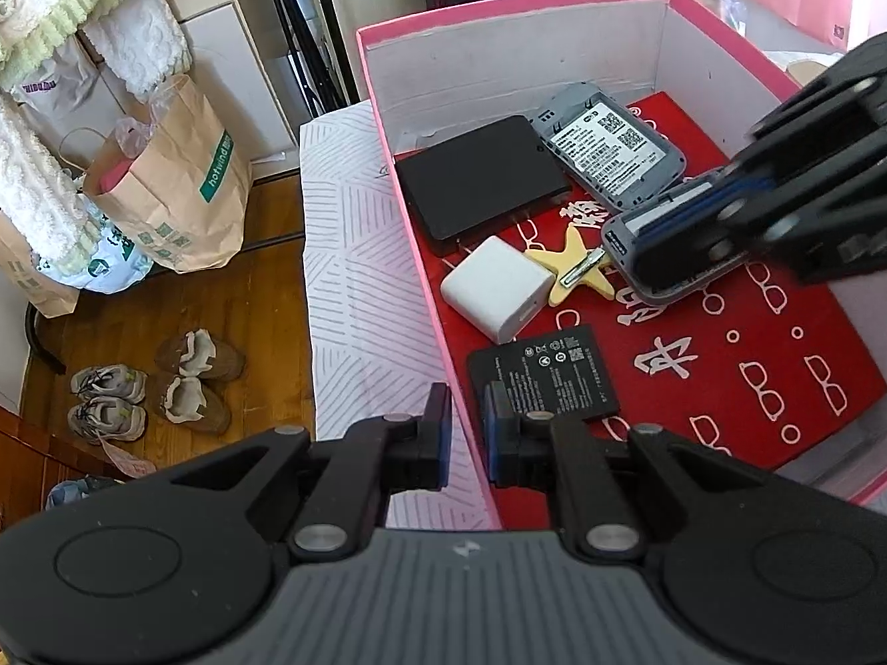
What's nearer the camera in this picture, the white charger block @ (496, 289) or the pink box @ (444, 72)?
white charger block
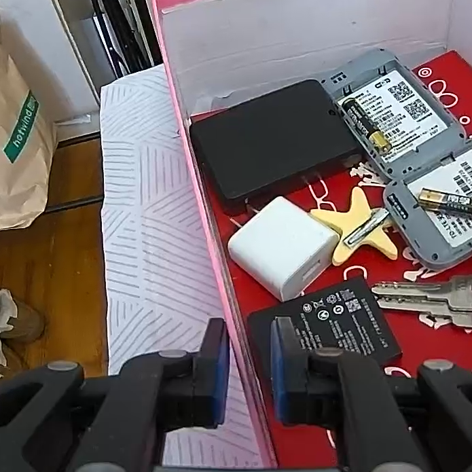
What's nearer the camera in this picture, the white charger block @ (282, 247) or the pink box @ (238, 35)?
white charger block
